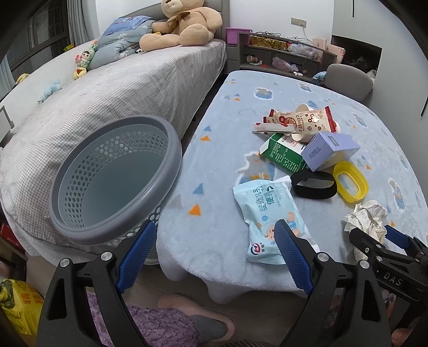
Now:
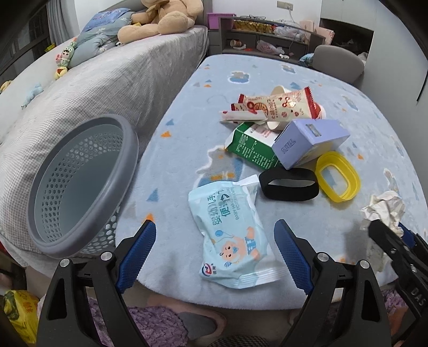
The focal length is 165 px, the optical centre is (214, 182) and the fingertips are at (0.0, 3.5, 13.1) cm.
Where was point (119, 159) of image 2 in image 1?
[168, 155]
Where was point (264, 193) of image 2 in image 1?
[294, 191]
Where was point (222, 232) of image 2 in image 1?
[267, 217]
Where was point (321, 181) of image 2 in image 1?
[338, 184]
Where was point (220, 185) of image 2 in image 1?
[259, 182]
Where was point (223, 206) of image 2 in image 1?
[268, 196]
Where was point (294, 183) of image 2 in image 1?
[317, 184]
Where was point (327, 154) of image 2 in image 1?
[341, 163]
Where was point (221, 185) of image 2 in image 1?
[260, 182]
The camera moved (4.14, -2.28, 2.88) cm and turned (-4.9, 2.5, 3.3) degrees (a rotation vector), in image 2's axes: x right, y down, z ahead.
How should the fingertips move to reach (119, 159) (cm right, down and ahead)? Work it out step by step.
In image 1: (168, 155)
Lens distortion: too large to triangulate
Estimated depth ≈ 17.2 cm
Right of the camera ≈ -11.3 cm
Down from the camera ≈ -2.7 cm
From the fingertips = (right, down, depth) - fingertips = (-11.3, -2.7, 17.2) - (0.0, 3.5, 13.1) = (-11.3, -6.2, 4.1) cm
Between the fingers? no
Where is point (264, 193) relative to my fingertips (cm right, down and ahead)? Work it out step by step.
In image 1: (294, 191)
Lens distortion: too large to triangulate
Estimated depth ≈ 16.7 cm
Right of the camera ≈ 5.2 cm
Down from the camera ≈ 1.2 cm
From the fingertips = (right, down, depth) - fingertips = (5.2, 1.2, 16.7) - (0.0, 3.5, 13.1) = (5.2, -2.3, 3.6) cm
Between the fingers? no
